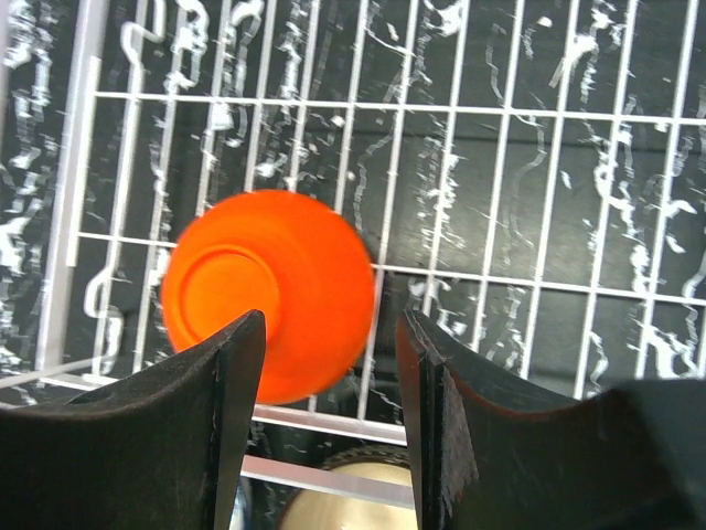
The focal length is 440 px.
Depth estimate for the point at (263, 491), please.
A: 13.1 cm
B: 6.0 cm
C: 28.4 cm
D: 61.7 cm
C
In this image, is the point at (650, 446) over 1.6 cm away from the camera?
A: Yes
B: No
A
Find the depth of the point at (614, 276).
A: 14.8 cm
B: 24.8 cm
B
